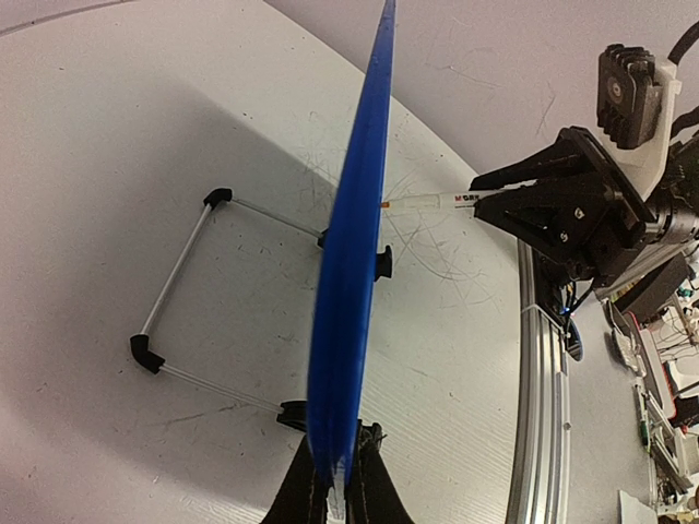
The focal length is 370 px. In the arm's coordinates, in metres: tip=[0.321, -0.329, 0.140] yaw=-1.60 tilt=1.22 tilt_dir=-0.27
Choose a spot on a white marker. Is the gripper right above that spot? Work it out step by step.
White marker: at (448, 201)
Spot straight below the gripper: (214, 474)
Offset right in the picture ≈ 0.078 m
Offset up in the picture ≈ 0.145 m
Picture right, in the arm's axes = (cos(yaw), sin(yaw)) = (cos(-1.60), sin(-1.60)) = (-0.029, -1.000)
Picture up, in the arm's axes = (-sin(yaw), cos(yaw)) = (1.000, -0.029)
Move = offset right * picture right + offset up * picture up = 0.078 * (-0.029, -1.000) + 0.145 * (1.000, -0.029) = (0.143, -0.082) m
New position = tip + move = (0.321, -0.329) + (0.143, -0.082) = (0.464, -0.411) m
Distance to move = sqrt(0.143^2 + (-0.082)^2) = 0.165 m
Lined up (within 0.02 m)? 0.165 >= 0.02, so no
